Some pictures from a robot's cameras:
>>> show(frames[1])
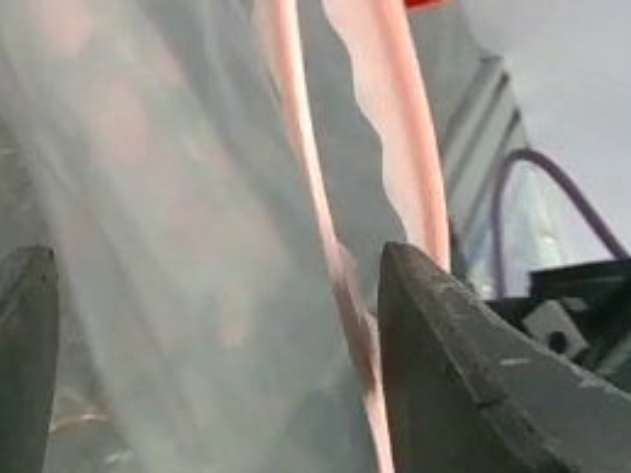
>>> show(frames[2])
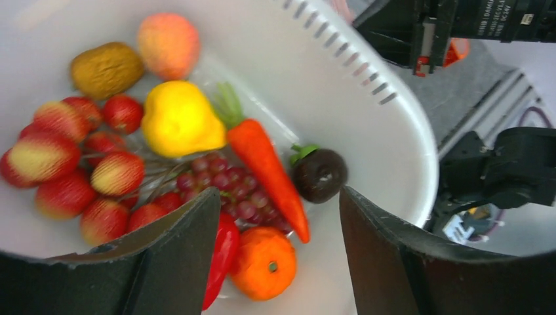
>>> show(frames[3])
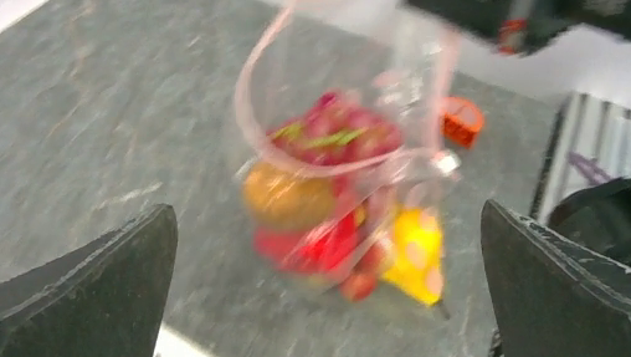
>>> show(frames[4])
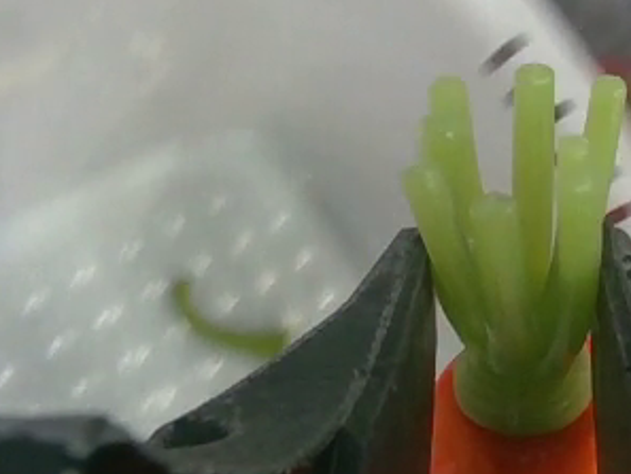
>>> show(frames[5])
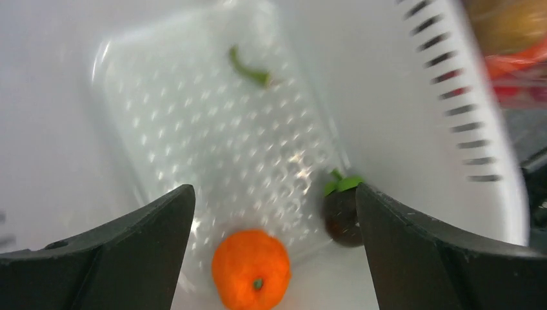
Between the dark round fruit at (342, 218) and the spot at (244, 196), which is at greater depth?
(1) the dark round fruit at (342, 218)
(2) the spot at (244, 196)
2
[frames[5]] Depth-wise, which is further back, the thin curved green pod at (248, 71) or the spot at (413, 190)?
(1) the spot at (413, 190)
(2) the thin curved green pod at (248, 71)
2
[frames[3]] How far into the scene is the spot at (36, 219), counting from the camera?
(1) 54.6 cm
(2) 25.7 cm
1
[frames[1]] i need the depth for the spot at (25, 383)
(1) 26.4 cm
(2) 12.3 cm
2
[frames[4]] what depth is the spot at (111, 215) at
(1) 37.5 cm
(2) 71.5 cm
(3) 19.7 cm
1
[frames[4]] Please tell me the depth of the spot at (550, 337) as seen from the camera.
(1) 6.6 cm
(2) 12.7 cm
2
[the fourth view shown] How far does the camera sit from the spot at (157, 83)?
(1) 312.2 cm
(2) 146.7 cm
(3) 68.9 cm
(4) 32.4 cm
4
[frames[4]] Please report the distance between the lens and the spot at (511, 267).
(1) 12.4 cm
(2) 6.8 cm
1
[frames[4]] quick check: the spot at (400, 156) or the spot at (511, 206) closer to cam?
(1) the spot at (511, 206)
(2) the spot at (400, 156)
1
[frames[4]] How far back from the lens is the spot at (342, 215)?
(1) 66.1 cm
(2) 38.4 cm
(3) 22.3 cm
2
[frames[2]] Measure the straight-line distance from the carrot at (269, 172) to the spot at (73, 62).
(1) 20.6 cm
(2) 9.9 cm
1
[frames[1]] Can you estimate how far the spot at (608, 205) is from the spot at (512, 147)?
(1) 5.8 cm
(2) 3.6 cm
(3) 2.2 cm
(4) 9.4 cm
4
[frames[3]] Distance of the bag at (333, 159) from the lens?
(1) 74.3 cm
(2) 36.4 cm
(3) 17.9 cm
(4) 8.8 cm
2
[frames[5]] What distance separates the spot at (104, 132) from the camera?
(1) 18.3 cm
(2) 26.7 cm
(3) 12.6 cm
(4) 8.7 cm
2
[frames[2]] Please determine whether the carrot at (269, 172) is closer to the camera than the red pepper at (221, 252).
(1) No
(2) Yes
1
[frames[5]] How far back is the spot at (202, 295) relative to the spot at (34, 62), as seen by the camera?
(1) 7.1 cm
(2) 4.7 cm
2
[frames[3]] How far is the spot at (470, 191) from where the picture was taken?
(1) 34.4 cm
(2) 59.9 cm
2
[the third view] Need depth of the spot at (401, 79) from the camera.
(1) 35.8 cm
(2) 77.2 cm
1
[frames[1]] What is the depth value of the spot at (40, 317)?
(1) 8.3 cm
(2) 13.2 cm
2
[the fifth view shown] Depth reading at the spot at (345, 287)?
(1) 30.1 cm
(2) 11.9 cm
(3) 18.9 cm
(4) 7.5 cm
1
